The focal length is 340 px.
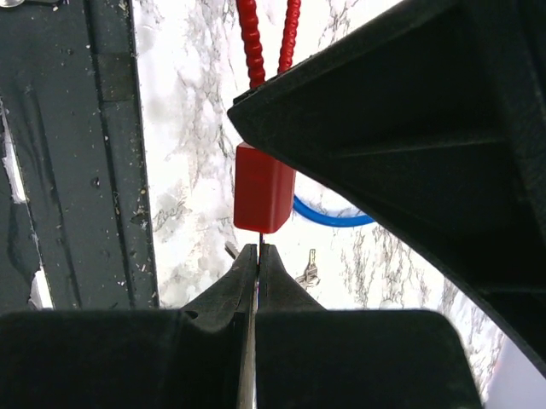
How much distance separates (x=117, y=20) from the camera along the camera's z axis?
0.831 ft

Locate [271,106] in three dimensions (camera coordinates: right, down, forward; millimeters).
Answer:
(-1, -28, 93)

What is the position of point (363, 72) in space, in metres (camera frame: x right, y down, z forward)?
(0.019, -0.029, 0.071)

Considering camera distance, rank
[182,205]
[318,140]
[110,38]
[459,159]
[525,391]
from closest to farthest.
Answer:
[459,159]
[318,140]
[110,38]
[182,205]
[525,391]

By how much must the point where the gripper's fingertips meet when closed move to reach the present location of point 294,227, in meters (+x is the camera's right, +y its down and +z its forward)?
(0.028, 0.003, 0.226)

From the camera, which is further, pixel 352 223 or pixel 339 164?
pixel 352 223

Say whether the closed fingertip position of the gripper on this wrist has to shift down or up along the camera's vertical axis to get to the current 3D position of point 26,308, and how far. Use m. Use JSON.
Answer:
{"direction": "down", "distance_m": 0.065}

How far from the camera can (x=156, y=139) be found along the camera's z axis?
28.0cm

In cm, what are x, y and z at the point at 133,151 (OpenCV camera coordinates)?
(-12.0, -4.7, 28.1)

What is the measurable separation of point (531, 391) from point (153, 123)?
930 millimetres

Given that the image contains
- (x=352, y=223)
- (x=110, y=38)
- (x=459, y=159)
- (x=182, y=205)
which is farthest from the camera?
(x=352, y=223)

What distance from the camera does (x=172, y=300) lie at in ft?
1.10

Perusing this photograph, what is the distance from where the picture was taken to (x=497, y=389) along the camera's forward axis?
792 millimetres

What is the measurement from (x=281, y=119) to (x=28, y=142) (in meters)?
0.23

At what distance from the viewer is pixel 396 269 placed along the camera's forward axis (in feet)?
1.58

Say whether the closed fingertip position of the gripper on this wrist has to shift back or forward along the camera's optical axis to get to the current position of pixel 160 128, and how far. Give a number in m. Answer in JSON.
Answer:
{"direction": "forward", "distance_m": 0.130}

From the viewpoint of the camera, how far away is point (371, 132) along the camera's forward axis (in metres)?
0.08

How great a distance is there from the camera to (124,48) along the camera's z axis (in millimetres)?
259

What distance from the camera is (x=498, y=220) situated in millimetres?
72

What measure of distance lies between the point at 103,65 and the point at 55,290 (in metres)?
0.19

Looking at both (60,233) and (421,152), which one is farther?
(60,233)

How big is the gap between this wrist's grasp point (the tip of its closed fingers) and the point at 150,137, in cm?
17.9

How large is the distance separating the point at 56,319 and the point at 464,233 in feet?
0.27

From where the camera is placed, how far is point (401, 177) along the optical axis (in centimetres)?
8.1

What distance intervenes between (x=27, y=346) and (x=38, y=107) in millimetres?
266

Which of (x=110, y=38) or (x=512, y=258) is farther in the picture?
(x=110, y=38)

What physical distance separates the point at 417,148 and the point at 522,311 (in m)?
0.04
